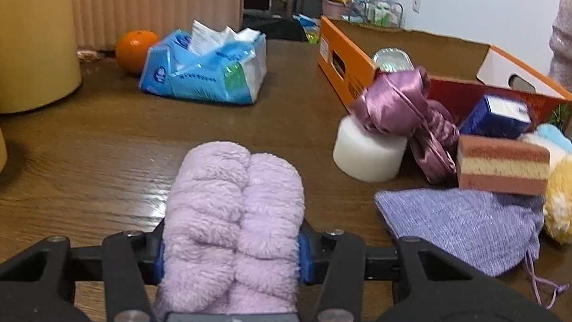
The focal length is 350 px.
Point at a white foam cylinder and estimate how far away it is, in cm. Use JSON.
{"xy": [368, 153], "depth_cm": 25.8}
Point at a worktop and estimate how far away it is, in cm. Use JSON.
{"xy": [105, 147], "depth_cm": 29.5}
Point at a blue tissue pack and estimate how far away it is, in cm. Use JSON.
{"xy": [206, 65], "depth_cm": 36.7}
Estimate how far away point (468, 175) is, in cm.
20.1
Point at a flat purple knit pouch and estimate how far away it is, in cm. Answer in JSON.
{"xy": [465, 222], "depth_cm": 16.8}
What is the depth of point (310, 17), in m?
2.934
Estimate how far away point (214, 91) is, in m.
0.367
